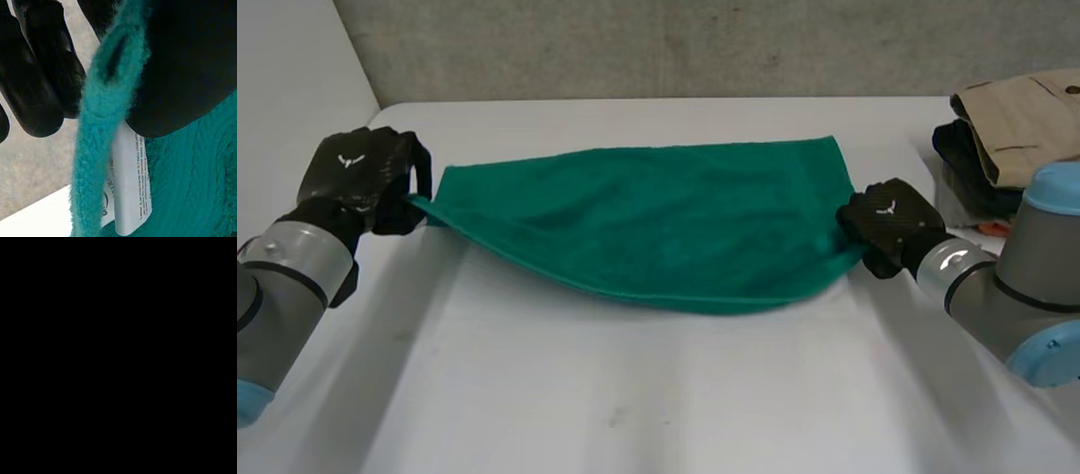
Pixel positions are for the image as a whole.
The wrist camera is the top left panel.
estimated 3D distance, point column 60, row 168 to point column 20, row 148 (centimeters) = 7.7
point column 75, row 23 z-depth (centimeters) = 58.2
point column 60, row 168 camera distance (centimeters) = 60.2
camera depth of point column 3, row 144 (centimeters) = 56.5
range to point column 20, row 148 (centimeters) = 57.4
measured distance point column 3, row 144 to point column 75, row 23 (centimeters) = 22.7
